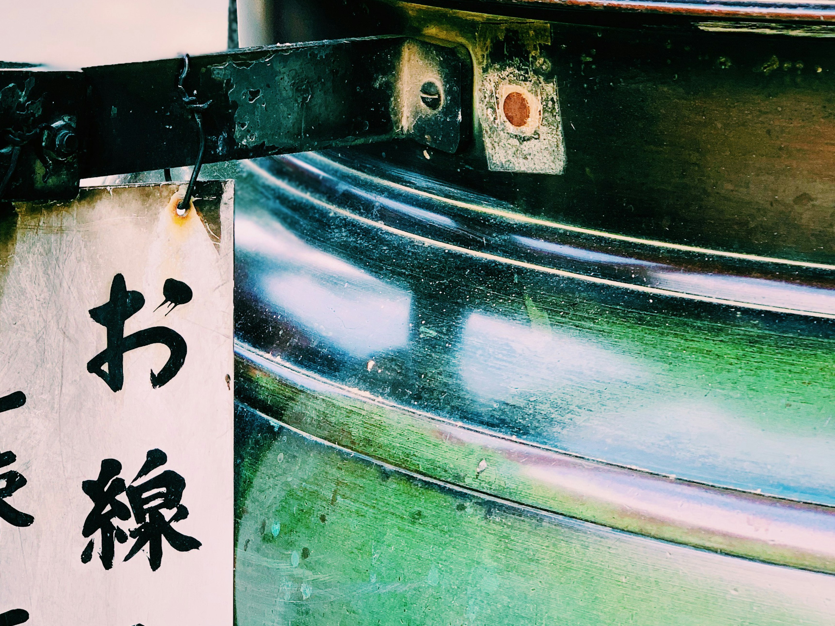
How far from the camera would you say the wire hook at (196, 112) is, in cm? approximately 91.0 cm
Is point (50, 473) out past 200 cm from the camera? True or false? false
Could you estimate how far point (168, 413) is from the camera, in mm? approximately 918 mm
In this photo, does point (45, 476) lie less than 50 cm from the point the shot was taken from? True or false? false
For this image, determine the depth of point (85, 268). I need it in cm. approximately 91.0 cm
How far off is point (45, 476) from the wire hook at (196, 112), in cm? approximately 17.5 cm
